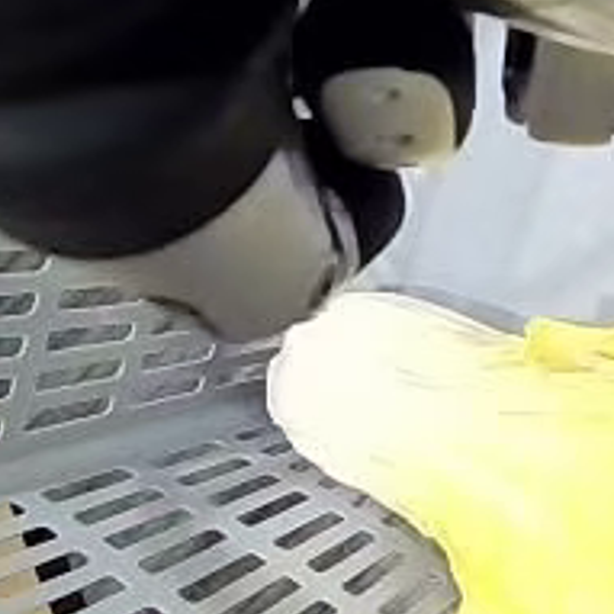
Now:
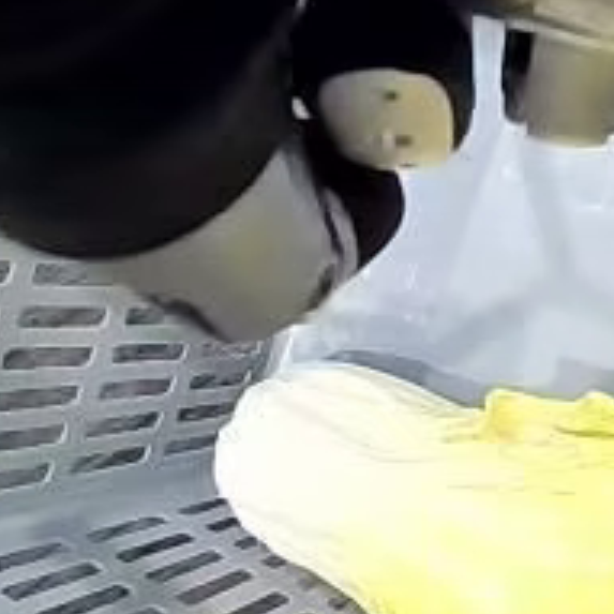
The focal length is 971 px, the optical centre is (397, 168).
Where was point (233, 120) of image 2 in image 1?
on the gripper
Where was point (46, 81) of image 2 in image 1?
on the gripper
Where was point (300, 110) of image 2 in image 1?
on the gripper
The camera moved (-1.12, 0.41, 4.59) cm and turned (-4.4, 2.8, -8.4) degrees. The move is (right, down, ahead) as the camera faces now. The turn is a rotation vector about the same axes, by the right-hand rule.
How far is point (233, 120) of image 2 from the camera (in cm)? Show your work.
Match in image 1: it moves with the camera, so can't triangulate
Estimated depth ~ 7.4 cm
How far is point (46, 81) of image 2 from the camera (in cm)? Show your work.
Match in image 1: it moves with the camera, so can't triangulate
Estimated depth ~ 6.1 cm
